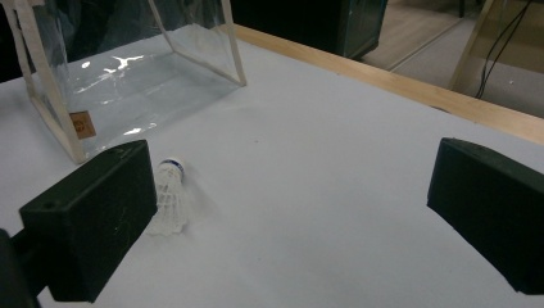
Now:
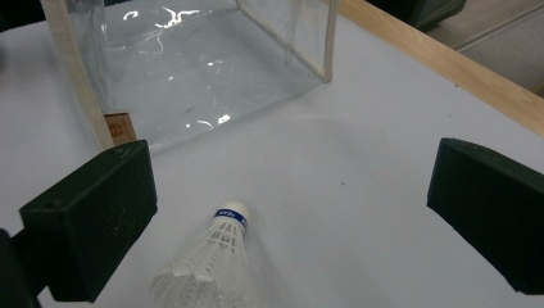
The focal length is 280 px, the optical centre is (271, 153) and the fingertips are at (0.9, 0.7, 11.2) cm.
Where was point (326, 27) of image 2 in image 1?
[231, 49]
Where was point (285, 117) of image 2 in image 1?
[212, 111]
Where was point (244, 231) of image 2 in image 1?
[181, 174]
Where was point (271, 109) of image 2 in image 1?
[201, 108]
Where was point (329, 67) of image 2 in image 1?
[241, 75]
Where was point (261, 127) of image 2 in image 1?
[194, 119]
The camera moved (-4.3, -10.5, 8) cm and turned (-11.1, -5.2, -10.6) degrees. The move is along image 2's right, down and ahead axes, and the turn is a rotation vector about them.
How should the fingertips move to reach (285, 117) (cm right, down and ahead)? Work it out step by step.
Match in image 1: (212, 111)
Lens distortion: small
Without the rotation = (212, 111) rotated by (11.1, 5.2, 10.6) degrees = (250, 46)
Parallax in y = 46 - 117 = -71 px
Pixels from centre = 46 - 153 = -107 px
Depth = (focal length · move down - pixels from centre · move ahead) / parallax = (280 · (-10.5) - (-107) · 8) / (-71) = (-2940 - (-856)) / (-71) = -2084 / (-71) = 29.4 cm
Right of the camera = (x - centre x) · depth / focal length = (285 - 271) · 29.4 / 280 = 1.5 cm
Down from the camera = (y - centre y) · depth / focal length = (117 - 153) · 29.4 / 280 = -3.8 cm
From the fingertips = (right, down, depth) - fingertips = (1.5, -3.8, 29.4) - (0.9, 0.7, 11.2) = (0.6, -4.5, 18.2) cm
Would the fingertips close on that exact spot? no
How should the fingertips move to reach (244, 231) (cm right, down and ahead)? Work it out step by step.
Match in image 1: (181, 174)
Lens distortion: small
Without the rotation = (181, 174) rotated by (11.1, 5.2, 10.6) degrees = (210, 106)
Parallax in y = 106 - 231 = -125 px
Pixels from centre = 106 - 153 = -47 px
Depth = (focal length · move down - pixels from centre · move ahead) / parallax = (280 · (-10.5) - (-47) · 8) / (-125) = (-2940 - (-376)) / (-125) = -2564 / (-125) = 20.5 cm
Right of the camera = (x - centre x) · depth / focal length = (244 - 271) · 20.5 / 280 = -2.0 cm
Down from the camera = (y - centre y) · depth / focal length = (231 - 153) · 20.5 / 280 = 5.7 cm
From the fingertips = (right, down, depth) - fingertips = (-2.0, 5.7, 20.5) - (0.9, 0.7, 11.2) = (-2.9, 5.0, 9.3) cm
Would the fingertips close on that exact spot? no
